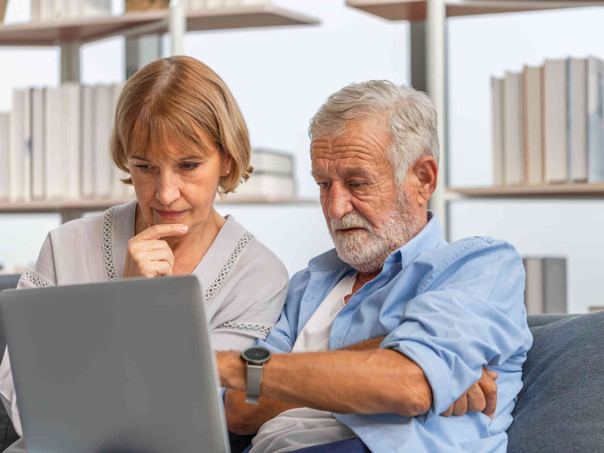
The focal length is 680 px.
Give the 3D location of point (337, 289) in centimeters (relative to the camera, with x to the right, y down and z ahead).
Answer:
(8, 13, 144)

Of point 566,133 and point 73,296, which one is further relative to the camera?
point 566,133

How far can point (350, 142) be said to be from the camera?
1335 millimetres

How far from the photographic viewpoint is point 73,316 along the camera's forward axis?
0.89m

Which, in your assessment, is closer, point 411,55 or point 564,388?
point 564,388

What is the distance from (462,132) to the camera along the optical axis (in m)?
2.52

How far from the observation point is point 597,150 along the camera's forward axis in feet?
6.62

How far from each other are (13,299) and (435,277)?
2.25 ft

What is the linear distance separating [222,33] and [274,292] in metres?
1.72

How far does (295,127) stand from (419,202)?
145cm

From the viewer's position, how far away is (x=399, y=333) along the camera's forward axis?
107 centimetres

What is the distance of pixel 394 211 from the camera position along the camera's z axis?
4.48ft

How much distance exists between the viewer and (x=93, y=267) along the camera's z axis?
144cm

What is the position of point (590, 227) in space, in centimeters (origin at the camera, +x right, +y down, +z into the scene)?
(103, 0, 244)

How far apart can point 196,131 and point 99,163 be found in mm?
1214

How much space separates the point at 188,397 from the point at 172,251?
65cm

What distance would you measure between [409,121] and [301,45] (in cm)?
153

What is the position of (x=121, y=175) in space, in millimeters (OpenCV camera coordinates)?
(-641, -182, 2415)

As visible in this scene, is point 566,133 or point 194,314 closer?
point 194,314

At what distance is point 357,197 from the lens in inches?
53.3

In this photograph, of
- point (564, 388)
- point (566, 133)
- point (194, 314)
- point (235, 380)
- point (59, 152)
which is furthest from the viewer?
point (59, 152)

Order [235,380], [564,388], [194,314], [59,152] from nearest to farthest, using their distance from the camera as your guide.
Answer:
[194,314] → [235,380] → [564,388] → [59,152]

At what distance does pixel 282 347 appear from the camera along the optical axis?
4.46 feet
